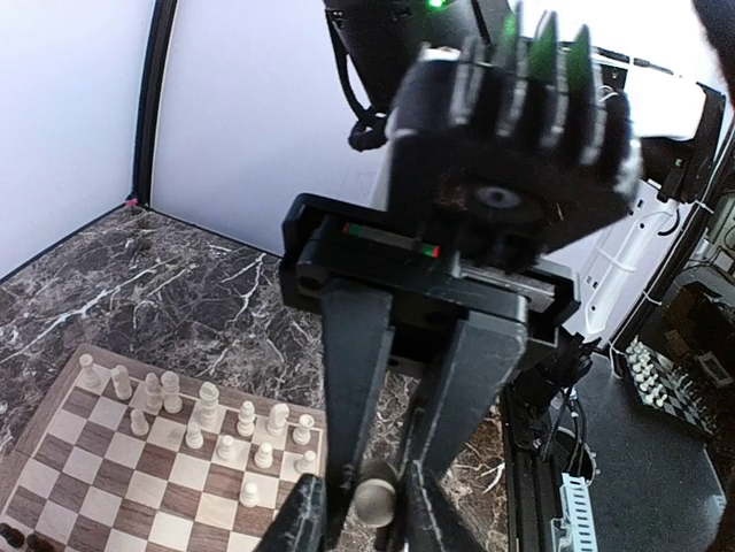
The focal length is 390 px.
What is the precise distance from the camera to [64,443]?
0.841 feet

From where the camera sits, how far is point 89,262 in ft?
1.607

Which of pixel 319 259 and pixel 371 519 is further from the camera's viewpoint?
pixel 319 259

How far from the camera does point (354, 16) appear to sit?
0.123 metres

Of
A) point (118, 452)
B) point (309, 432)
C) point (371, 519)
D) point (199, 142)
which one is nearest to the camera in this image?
point (371, 519)

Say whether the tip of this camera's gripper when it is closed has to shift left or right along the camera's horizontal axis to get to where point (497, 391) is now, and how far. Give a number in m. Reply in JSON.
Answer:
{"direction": "right", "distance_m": 0.037}

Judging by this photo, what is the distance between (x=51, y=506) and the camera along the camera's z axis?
0.208 metres

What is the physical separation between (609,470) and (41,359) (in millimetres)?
733

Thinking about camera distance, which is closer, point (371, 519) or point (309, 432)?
point (371, 519)

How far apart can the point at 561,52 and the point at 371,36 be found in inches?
4.30

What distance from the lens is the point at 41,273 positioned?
43.7 centimetres

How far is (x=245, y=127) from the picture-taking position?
633 mm

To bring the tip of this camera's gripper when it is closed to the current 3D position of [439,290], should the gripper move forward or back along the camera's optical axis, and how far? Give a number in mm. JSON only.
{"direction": "forward", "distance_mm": 17}

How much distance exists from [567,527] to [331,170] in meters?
0.616

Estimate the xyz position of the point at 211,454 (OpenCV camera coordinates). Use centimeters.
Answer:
(-12.8, 15.4, 30.6)

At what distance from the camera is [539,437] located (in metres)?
0.454

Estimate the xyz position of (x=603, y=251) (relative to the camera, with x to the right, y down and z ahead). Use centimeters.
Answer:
(27.6, -3.0, 38.4)

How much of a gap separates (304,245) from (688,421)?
0.818 metres

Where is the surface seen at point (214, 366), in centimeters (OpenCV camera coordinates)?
(-16.5, 10.1, 42.5)

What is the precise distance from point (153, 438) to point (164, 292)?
0.248 meters

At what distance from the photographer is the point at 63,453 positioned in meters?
0.249

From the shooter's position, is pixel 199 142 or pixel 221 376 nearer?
pixel 221 376

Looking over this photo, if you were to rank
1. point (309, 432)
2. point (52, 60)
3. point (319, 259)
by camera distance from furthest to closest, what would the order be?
point (52, 60) → point (309, 432) → point (319, 259)

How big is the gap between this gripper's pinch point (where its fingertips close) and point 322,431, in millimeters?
288

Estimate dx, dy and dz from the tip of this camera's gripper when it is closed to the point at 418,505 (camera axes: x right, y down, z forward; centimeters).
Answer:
(1.0, -0.7, -2.0)

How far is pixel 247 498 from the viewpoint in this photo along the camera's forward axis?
11.01 inches

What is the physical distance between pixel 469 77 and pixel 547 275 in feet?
0.307
